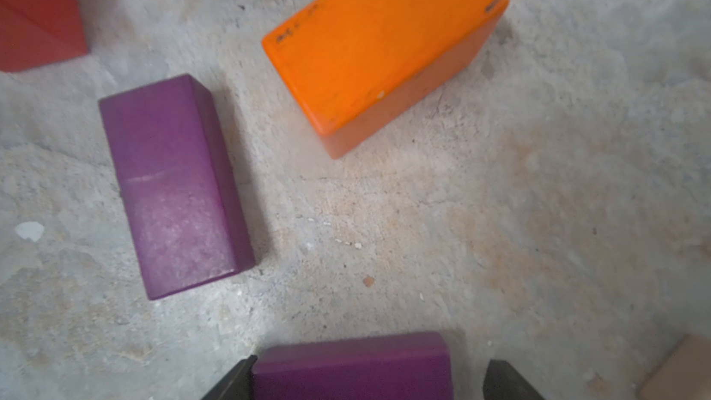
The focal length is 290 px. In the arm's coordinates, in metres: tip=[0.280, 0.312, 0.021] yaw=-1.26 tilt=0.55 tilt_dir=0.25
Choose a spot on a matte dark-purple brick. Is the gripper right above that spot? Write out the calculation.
Matte dark-purple brick: at (356, 394)
Spot straight below the gripper: (377, 365)
Error right in the picture ≈ -0.007 m
Error up in the picture ≈ -0.004 m
Picture right, in the arm's axes = (cos(yaw), sin(yaw)) = (cos(-1.26), sin(-1.26)) = (0.306, -0.952)
Picture up, in the arm's axes = (-sin(yaw), cos(yaw)) = (0.952, 0.306)
Move = error right × picture right + error up × picture up = -0.007 × (0.306, -0.952) + (-0.004) × (0.952, 0.306) = (-0.006, 0.005) m
New position = tip + move = (0.280, 0.312) + (-0.006, 0.005) = (0.274, 0.317) m
Length of the move = √((-0.006)² + 0.005²) = 0.008 m
Lined up (within 0.02 m)? 0.008 < 0.02, so yes
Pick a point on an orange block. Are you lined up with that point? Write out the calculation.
Orange block: at (387, 38)
Spot straight below the gripper: (377, 365)
Error right in the picture ≈ 0.001 m
Error up in the picture ≈ 0.087 m
Picture right, in the arm's axes = (cos(yaw), sin(yaw)) = (cos(-1.26), sin(-1.26)) = (0.306, -0.952)
Picture up, in the arm's axes = (-sin(yaw), cos(yaw)) = (0.952, 0.306)
Move = error right × picture right + error up × picture up = 0.001 × (0.306, -0.952) + 0.087 × (0.952, 0.306) = (0.083, 0.026) m
New position = tip + move = (0.280, 0.312) + (0.083, 0.026) = (0.363, 0.338) m
Length of the move = √(0.083² + 0.026²) = 0.087 m
Lined up (within 0.02 m)? 0.087 ≥ 0.02, so no
